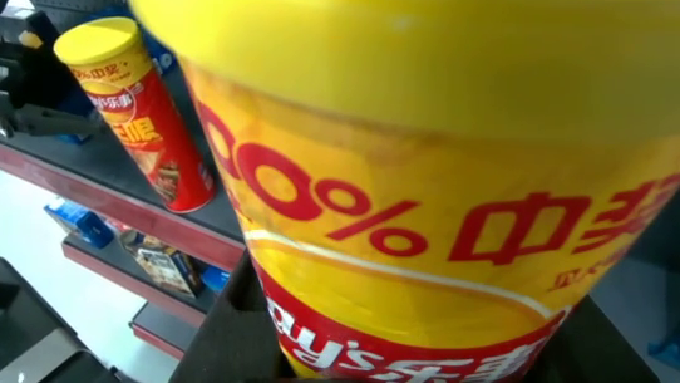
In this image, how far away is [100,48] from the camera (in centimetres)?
36.2

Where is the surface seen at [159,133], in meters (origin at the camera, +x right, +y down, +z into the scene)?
(-0.185, -0.060, 0.434)

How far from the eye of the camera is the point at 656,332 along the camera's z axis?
321mm

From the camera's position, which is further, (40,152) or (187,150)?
(40,152)

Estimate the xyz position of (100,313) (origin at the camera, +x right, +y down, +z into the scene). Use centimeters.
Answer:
(-91.3, 46.7, 160.2)

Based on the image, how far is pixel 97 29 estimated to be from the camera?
383 mm

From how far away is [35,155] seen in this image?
0.638m

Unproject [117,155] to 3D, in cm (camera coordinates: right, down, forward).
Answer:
(-32.2, -5.3, 61.2)

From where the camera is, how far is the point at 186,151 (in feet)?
1.534

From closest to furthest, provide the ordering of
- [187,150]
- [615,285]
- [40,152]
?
[615,285]
[187,150]
[40,152]

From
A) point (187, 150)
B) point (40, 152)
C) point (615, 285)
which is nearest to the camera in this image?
point (615, 285)

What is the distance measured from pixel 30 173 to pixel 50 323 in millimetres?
259

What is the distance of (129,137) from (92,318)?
148.3 centimetres

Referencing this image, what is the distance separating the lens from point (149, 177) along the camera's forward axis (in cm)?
47.3

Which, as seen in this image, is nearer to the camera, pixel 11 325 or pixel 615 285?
pixel 615 285

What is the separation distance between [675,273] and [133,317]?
5.173 feet

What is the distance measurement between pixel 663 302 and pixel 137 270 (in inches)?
39.43

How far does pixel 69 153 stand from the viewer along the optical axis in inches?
24.90

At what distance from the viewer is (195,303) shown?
0.898 metres

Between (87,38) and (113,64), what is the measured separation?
0.037m

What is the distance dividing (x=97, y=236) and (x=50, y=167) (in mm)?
477

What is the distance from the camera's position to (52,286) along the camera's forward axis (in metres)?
1.726
